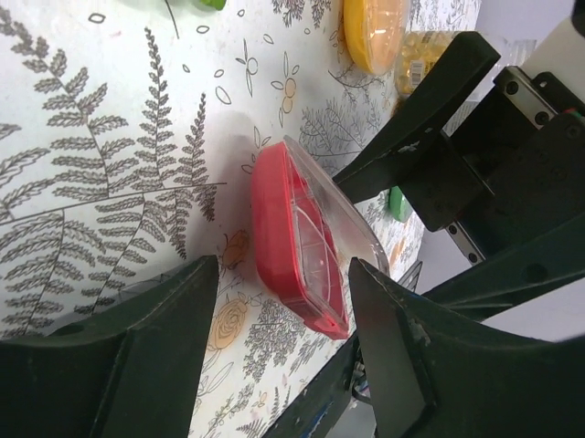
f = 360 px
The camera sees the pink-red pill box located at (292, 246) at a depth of 12cm.
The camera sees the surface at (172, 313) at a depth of 9cm.
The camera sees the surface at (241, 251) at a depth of 17cm.
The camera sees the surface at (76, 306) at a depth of 10cm.
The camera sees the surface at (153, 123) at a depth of 11cm.
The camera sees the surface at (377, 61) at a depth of 21cm.
